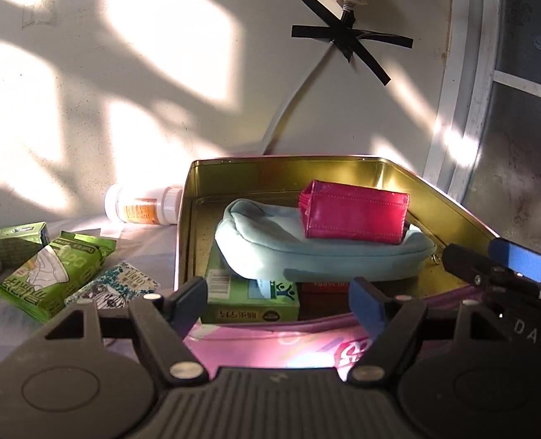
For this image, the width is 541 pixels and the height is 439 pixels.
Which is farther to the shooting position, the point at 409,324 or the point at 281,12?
the point at 281,12

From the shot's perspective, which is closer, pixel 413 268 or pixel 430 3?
pixel 413 268

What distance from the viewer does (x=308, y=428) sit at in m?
0.046

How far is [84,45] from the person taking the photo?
0.933ft

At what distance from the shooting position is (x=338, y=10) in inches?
14.60

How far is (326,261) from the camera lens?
0.241m

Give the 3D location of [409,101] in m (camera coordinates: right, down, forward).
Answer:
(0.258, -0.218, 0.499)

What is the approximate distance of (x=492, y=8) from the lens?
0.358 meters

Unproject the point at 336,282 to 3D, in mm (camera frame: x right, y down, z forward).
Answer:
(55, 53, 251)

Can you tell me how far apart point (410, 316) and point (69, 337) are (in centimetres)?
10.7

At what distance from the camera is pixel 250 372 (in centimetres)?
6.0

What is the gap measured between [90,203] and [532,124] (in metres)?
0.741

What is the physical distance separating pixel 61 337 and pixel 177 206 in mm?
302

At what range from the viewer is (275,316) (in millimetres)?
226

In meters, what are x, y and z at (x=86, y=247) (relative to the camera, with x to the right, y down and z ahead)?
(-0.197, 0.031, 0.287)

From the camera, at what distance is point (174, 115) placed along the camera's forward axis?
0.380 metres

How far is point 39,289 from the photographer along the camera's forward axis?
21.8 cm

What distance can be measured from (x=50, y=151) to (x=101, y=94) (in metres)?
0.108

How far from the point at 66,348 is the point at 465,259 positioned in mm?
185

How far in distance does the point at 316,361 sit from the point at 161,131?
33.9 centimetres

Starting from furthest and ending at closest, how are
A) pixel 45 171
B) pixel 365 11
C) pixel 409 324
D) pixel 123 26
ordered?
1. pixel 365 11
2. pixel 45 171
3. pixel 123 26
4. pixel 409 324

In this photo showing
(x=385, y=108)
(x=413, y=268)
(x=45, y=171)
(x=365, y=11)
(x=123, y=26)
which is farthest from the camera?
(x=385, y=108)

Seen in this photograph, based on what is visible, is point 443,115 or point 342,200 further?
point 443,115
